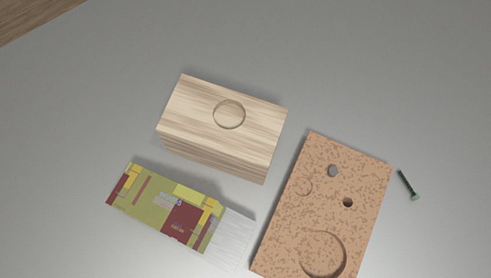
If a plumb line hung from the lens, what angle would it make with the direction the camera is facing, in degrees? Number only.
20
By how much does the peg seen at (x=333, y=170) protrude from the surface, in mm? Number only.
9
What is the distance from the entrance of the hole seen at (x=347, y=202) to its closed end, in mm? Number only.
19
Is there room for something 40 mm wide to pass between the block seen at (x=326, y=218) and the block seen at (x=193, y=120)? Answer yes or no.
No
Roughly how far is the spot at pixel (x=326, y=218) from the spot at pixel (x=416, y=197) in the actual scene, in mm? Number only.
105
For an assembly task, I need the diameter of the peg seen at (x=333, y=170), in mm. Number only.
10
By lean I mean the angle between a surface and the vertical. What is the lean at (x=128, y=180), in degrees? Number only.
72
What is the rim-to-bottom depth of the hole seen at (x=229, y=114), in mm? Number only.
10
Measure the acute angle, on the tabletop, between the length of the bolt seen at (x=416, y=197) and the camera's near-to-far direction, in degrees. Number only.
30
